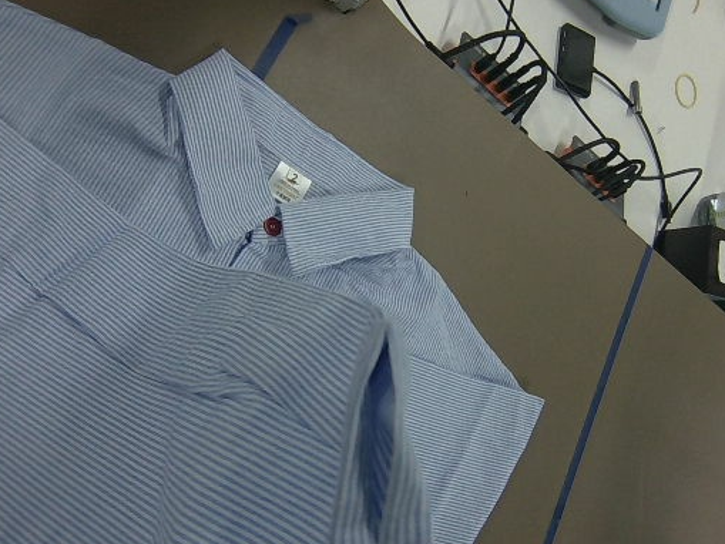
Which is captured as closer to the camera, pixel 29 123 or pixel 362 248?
pixel 29 123

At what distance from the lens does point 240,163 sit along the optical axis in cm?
42.4

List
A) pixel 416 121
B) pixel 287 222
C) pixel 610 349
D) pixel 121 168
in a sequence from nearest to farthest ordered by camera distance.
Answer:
1. pixel 121 168
2. pixel 287 222
3. pixel 416 121
4. pixel 610 349

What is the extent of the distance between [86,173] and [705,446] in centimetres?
63.6

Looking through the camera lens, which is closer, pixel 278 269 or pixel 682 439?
pixel 278 269

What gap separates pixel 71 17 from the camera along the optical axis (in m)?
0.380

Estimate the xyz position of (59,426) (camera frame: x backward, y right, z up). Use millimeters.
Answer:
(-361, -165, -84)

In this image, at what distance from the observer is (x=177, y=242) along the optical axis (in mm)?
404

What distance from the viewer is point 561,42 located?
0.732 m

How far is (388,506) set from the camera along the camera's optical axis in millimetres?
172

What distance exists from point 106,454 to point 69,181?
15.3 centimetres

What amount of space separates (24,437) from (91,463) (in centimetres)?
3.7

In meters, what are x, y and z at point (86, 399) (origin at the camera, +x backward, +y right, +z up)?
(-0.369, -0.154, -0.071)

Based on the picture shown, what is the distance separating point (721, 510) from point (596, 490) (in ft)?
0.666

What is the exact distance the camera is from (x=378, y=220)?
0.465 m

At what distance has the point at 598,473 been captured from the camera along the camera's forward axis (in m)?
0.590

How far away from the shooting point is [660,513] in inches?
24.89

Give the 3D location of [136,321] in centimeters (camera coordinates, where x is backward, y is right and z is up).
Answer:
(-38.8, -13.2, -2.9)

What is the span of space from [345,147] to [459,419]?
0.223 metres

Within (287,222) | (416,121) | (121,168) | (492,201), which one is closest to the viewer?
(121,168)

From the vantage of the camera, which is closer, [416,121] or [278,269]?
[278,269]

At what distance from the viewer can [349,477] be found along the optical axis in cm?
17.6

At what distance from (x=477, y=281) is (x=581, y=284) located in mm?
121
